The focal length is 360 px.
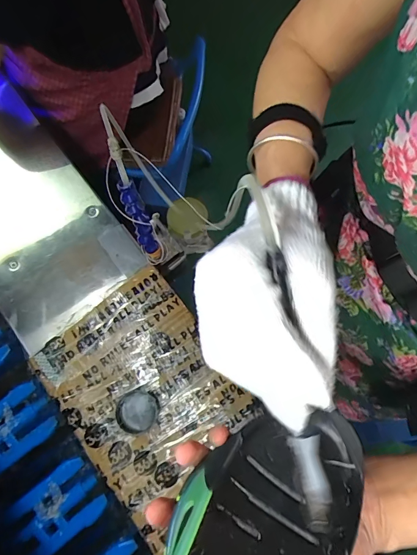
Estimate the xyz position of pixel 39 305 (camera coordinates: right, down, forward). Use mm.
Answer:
(-275, 46, 576)

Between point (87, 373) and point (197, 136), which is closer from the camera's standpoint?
point (87, 373)

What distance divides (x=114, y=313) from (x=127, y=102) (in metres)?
0.498

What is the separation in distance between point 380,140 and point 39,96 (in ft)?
2.552

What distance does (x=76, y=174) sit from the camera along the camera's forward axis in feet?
2.033

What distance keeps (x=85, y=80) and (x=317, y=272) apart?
0.719m

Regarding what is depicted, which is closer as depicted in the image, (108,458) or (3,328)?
(108,458)

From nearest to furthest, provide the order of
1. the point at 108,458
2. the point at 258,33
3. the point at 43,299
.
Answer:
the point at 108,458 < the point at 43,299 < the point at 258,33

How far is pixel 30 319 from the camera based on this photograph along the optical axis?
569 mm

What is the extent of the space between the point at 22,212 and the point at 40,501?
100.9cm

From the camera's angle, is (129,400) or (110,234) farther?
(110,234)

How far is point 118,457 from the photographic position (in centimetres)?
51.4

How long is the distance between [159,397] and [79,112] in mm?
627

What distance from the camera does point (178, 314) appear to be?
22.54 inches

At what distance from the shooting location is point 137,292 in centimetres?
57.8

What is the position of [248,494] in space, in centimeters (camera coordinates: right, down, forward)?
(2.5, 13.7, 22.5)

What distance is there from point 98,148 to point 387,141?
2.573 feet

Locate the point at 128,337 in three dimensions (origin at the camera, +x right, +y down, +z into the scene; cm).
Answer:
(-12.6, 9.5, 56.0)

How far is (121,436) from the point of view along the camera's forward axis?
1.711 ft

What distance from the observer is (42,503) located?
0.528 metres

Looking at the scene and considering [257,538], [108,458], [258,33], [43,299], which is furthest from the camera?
[258,33]

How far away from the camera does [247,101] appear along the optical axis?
4.488 ft

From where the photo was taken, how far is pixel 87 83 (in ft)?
2.385
